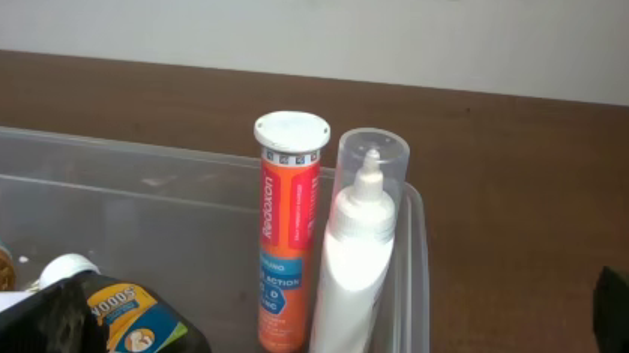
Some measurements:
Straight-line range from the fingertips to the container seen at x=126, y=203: 23.5cm.
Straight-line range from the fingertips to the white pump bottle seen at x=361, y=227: 11.3cm.
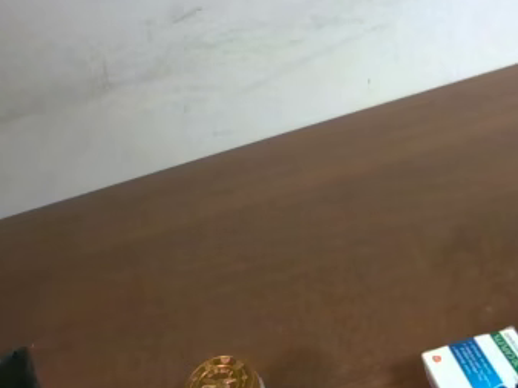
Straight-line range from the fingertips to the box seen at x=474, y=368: 18.6cm.
